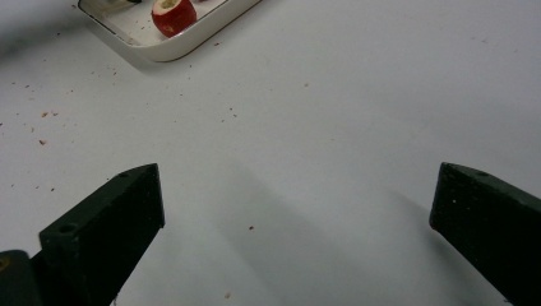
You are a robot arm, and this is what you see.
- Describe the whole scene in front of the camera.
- A pale, smooth surface is scattered with small brown and reddish crumbs, mostly toward the left. A white tray with a rounded rim sits at the top left, holding a round red item with a pale top. Two dark gripper fingers reach in from the lower left and right edges, with nothing between them but the surface and a few specks.
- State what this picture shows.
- A robot gripper's two dark fingers are open above a crumb-strewn white surface, with a white tray holding a red item near the top.
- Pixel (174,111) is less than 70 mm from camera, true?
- No
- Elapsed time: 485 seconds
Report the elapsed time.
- The elapsed time is 485 seconds.
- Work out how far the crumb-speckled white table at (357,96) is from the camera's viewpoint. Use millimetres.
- About 143 mm
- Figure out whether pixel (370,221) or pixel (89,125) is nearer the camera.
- Pixel (370,221)
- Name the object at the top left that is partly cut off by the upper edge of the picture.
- It is a white tray with a raised rim.
